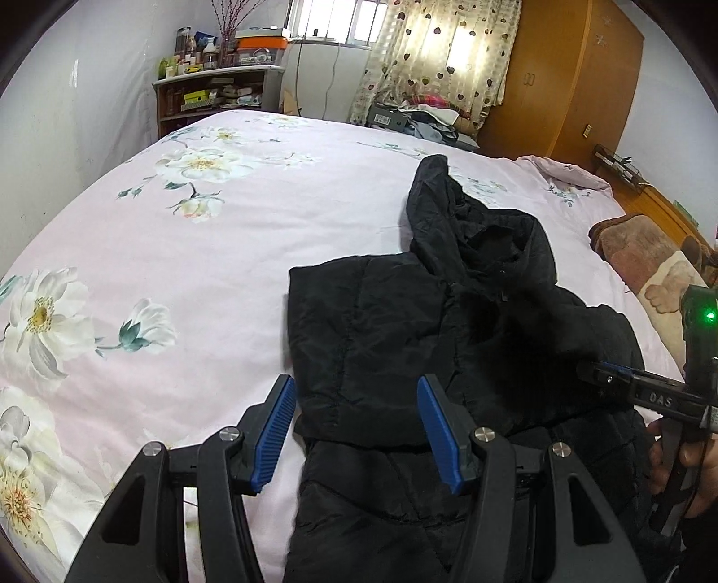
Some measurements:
The extra depth of the spot at (x=182, y=243) over the spot at (x=480, y=430) is 20.4 cm.
From where the picture was taken, the spot at (x=349, y=515) is about 13.2 cm away.
The difference in camera distance, the spot at (x=306, y=304) minus the spot at (x=383, y=488), is 6.7 cm.
From the lens, the spot at (x=238, y=466) is about 6.6 cm away.
Measured from the camera, the spot at (x=169, y=456) is 6.5 cm away.
